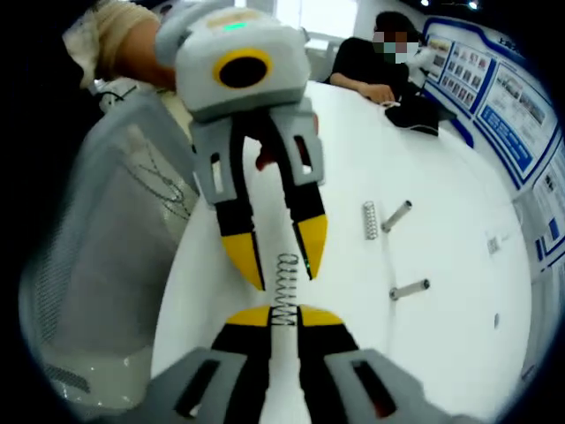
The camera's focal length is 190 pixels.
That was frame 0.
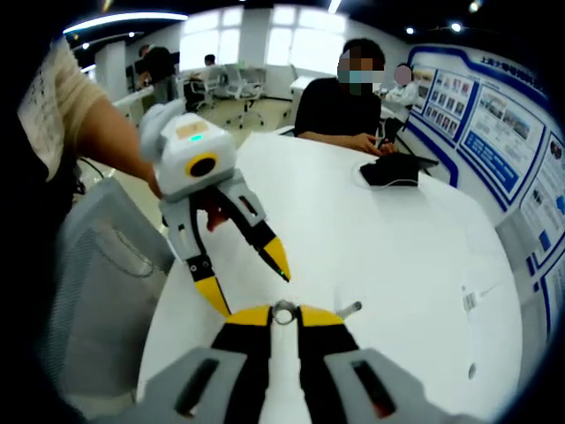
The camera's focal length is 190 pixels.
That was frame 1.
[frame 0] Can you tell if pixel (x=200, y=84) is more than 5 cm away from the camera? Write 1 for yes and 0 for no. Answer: 1
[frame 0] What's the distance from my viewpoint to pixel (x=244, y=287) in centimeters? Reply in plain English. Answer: Around 17.8 cm.
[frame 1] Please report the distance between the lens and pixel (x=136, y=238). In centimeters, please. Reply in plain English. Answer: Estimated at 19.8 cm.
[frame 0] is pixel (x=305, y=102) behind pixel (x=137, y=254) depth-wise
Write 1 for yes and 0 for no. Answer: 0
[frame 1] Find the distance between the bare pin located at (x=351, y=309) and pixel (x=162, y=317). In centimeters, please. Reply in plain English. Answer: I'd say 24.5 cm.
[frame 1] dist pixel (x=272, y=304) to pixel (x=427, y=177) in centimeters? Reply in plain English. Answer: I'd say 72.0 cm.
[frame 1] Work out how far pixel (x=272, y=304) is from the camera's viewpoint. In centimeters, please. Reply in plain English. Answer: It's 23.0 cm away.
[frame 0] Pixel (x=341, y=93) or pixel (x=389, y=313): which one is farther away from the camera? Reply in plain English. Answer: The farther one is pixel (x=341, y=93).
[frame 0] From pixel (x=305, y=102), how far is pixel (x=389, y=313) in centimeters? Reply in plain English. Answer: Just about 22.5 cm.
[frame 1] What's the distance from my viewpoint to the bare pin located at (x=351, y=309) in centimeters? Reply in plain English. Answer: Maybe 18.6 cm.
